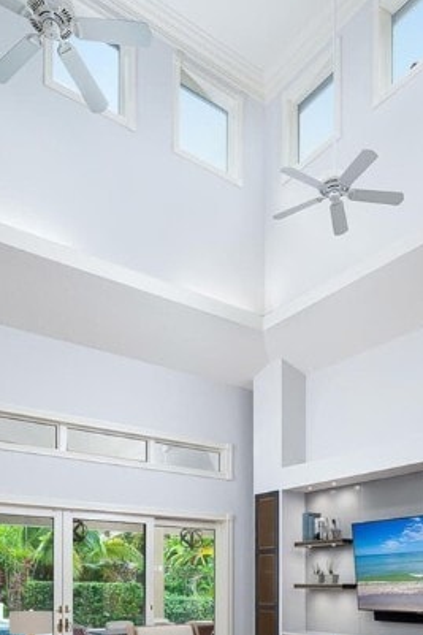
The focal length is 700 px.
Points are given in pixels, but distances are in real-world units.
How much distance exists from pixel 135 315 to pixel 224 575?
3334mm

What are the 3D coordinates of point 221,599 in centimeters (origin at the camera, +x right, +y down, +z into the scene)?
(10, 342, 805)

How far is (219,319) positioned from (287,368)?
118 cm

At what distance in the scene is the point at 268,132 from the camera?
873 centimetres

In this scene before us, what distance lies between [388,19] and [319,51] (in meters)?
0.86

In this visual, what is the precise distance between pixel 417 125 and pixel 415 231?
44.2 inches

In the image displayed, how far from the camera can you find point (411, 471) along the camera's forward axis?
21.6ft

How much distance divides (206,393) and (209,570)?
85.7 inches

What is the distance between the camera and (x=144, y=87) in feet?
25.6

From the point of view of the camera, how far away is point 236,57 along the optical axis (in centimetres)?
850

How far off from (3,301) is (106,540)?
107 inches

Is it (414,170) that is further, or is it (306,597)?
(306,597)

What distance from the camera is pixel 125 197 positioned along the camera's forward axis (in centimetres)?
729

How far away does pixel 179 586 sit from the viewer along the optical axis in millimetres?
7860

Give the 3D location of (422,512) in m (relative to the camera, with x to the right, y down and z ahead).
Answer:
(2.08, 1.92, 6.55)

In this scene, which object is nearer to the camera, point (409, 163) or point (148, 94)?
point (409, 163)

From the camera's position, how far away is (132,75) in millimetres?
7718

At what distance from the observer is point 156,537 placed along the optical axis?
25.5 ft

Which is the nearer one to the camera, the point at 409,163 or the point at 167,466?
the point at 409,163

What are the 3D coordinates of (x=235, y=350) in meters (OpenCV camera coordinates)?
(0.28, 0.40, 8.12)

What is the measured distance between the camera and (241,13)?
7.95 m
